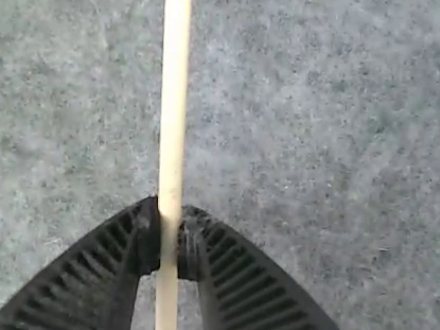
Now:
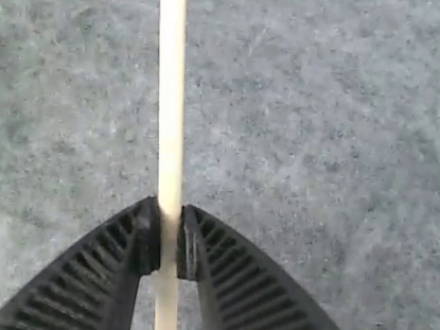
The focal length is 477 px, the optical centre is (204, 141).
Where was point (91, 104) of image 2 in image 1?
[72, 19]
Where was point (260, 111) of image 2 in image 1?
[260, 25]
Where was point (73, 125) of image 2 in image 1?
[53, 43]
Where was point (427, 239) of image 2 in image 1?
[438, 161]
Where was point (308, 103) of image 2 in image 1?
[314, 14]
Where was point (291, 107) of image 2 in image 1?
[295, 19]
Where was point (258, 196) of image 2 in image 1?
[257, 119]
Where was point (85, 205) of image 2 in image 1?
[69, 131]
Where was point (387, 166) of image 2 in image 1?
[399, 83]
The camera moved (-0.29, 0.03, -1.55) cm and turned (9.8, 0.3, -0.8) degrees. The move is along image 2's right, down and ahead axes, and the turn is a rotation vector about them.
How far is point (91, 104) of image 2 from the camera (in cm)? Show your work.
Match in image 1: (72, 19)
Lens distortion: small
Corrected for the turn = (72, 19) rotated by (-9.8, -0.3, 0.8) degrees = (74, 101)
Parallax in x = 74 - 91 = -17 px
Pixels from centre = 74 - 204 = -130 px
Depth = (focal length * move right - pixels from centre * move ahead) / parallax = (477 * (-0.29) - (-130) * (-1.55)) / (-17) = (-138.33 - 201.5) / (-17) = -339.83 / (-17) = 20.0 cm
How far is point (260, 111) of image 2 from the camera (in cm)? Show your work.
Match in image 1: (260, 25)
Lens distortion: small
Corrected for the turn = (260, 25) rotated by (-9.8, -0.3, 0.8) degrees = (257, 110)
Parallax in x = 257 - 260 = -3 px, too small to triangulate
Depth ~ 20.0 cm
